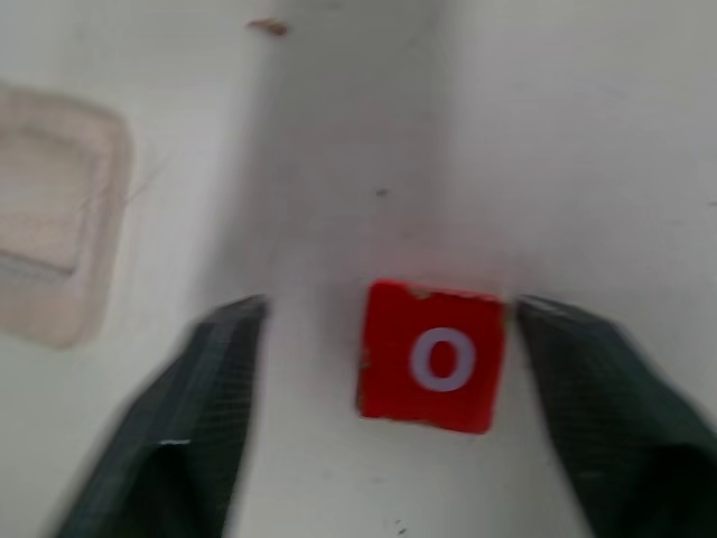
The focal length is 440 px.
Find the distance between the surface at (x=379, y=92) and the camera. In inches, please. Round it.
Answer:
Approximately 4 in.
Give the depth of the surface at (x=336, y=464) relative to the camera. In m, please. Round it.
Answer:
0.10 m from the camera.
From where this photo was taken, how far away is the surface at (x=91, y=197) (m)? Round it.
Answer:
0.11 m, roughly.
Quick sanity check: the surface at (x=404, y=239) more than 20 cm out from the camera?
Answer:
No.
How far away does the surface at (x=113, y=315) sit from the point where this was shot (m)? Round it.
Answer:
Around 0.12 m.
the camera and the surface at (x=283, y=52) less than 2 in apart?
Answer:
No.
